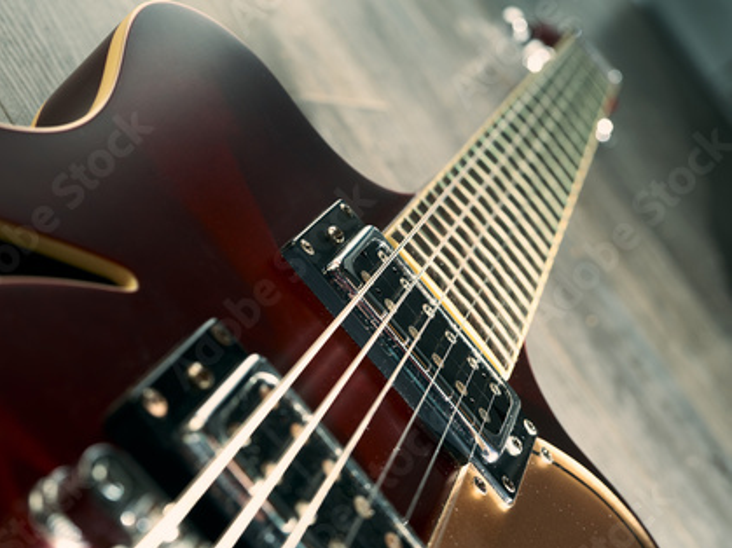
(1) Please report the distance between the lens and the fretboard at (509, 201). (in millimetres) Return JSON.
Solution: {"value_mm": 638}
